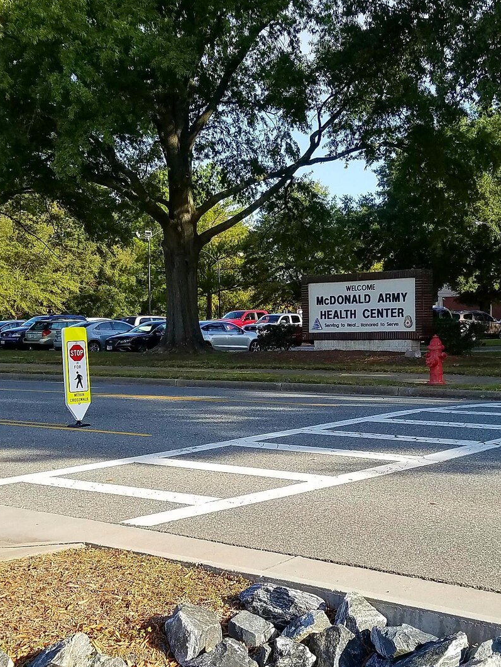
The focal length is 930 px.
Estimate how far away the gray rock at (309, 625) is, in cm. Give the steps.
Edge pixels: (282, 636), (325, 611)
True span ≈ 24.8 cm
Span in the image = √((325 − 282)² + (636 − 611)²) = 50 px
Depth = focal length × true span ÷ span in the image = 930 × 24.8 ÷ 50 = 461.3 cm
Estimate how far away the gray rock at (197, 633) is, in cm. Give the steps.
Edge pixels: (184, 602), (184, 663)
True span ≈ 29.7 cm
Span in the image = 663 − 602 = 61 px
Depth = focal length × true span ÷ span in the image = 930 × 29.7 ÷ 61 = 452.8 cm
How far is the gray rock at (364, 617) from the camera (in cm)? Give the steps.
Edge pixels: (343, 597), (387, 624)
True span ≈ 26.6 cm
Span in the image = √((387 − 343)² + (624 − 597)²) = 52 px
Depth = focal length × true span ÷ span in the image = 930 × 26.6 ÷ 52 = 475.7 cm
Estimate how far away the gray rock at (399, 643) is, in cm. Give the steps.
Edge pixels: (372, 643), (437, 637)
True span ≈ 31.3 cm
Span in the image = √((437 − 372)² + (643 − 637)²) = 65 px
Depth = focal length × true span ÷ span in the image = 930 × 31.3 ÷ 65 = 447.8 cm
